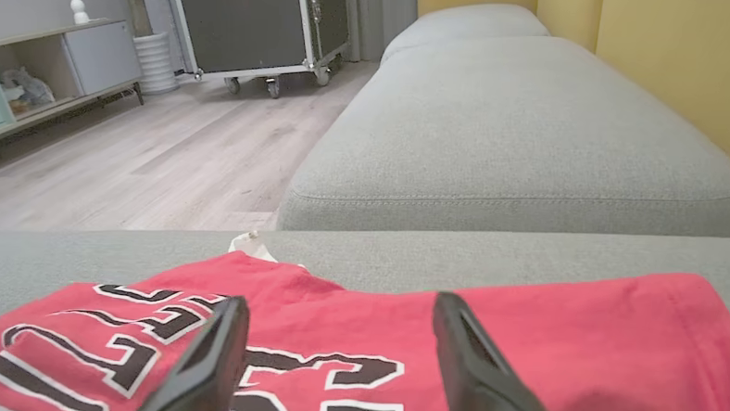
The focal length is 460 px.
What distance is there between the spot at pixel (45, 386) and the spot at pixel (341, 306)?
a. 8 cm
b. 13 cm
b. 13 cm
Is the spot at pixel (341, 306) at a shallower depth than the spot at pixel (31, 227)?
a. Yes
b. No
a. Yes
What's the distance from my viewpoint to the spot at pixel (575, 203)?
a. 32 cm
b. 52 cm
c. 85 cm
b. 52 cm
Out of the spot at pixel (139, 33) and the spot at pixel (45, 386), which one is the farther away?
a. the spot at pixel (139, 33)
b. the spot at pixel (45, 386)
a. the spot at pixel (139, 33)
